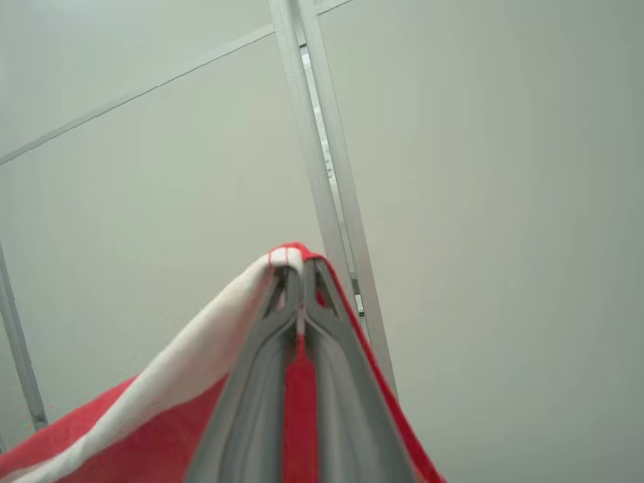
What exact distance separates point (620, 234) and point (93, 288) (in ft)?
2.862

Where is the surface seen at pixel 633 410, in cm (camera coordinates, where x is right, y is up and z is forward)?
(44.8, -24.4, 49.6)

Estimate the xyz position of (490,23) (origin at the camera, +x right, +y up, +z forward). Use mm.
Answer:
(225, 292, 455)

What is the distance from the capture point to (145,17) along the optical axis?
1.704 feet

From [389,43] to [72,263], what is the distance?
2.285 ft

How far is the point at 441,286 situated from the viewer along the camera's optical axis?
0.515 m

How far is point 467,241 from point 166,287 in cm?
51.0

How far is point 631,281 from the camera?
475 millimetres

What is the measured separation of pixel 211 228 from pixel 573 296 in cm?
55.1

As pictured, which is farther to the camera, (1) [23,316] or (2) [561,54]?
(1) [23,316]

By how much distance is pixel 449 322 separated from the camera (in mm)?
520

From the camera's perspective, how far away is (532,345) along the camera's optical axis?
1.653 ft

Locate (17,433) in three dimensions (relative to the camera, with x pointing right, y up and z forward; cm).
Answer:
(-74.1, -47.0, 71.0)

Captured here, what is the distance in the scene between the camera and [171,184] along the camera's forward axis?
0.552 m

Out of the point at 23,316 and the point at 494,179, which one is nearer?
the point at 494,179

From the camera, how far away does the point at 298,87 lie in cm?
49.3

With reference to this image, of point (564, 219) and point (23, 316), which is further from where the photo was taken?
point (23, 316)

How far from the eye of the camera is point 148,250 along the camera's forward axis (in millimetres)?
579

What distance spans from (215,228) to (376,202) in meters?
0.267

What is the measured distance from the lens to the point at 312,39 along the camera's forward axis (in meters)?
0.485

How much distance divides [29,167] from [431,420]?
88.7 cm
